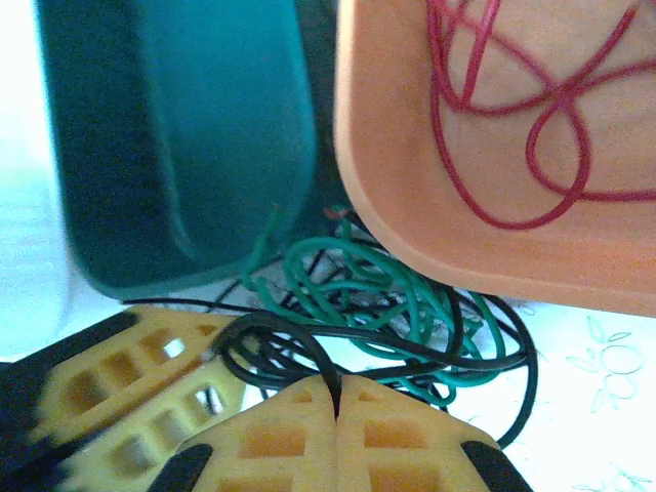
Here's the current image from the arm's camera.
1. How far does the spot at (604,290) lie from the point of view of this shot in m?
0.094 metres.
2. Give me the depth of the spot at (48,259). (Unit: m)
0.340 metres.
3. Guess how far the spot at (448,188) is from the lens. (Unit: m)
0.171 metres.
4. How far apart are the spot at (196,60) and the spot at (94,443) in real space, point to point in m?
0.223 metres.
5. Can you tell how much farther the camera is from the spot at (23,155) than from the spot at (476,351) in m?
0.180 metres.
